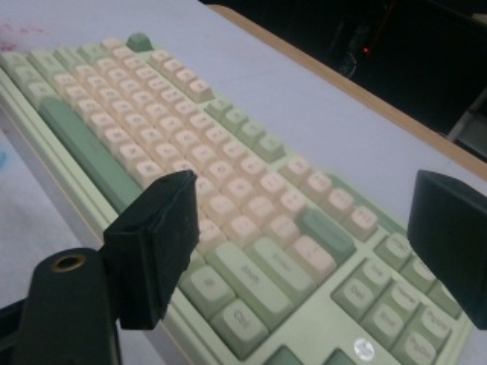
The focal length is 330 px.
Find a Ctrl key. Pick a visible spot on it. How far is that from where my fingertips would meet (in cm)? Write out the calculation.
Where the fingertips would meet: at (301, 193), depth ≈ 11.0 cm
Ctrl key: at (241, 330), depth ≈ 14.4 cm
Forward = object depth − fingertip depth = 14.4 − 11.0 = 3.4 cm
Right of the fingertips ≈ -2.4 cm
Down from the fingertips ≈ 6.2 cm
Total distance = √(forward² + right² + down²) = √(3.4² + (-2.4)² + 6.2²) = 7.5 cm
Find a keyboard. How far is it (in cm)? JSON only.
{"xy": [308, 289], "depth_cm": 16.9}
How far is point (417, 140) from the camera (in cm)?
39.7
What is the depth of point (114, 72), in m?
0.264
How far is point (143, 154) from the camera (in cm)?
20.8
